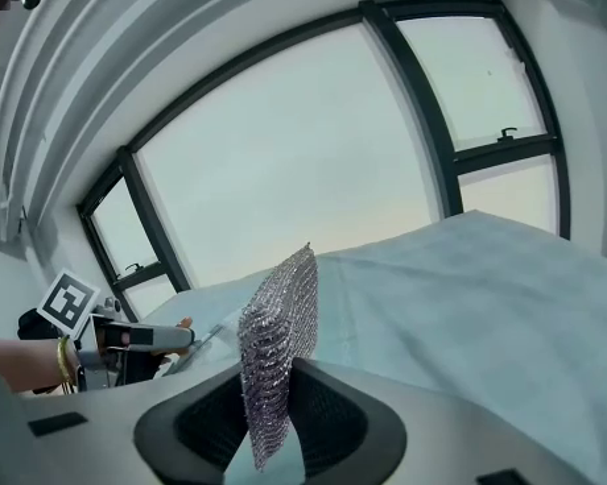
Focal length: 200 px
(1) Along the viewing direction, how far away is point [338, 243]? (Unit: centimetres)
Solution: Approximately 107 cm.
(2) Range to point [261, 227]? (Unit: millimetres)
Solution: Approximately 1104 mm.
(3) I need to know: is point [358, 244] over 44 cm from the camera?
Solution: Yes.
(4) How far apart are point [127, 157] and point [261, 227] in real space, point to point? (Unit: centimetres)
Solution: Approximately 110 cm.
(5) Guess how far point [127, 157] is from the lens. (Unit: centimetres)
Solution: Approximately 102 cm.
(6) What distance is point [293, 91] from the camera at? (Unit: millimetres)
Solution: Approximately 898 mm.
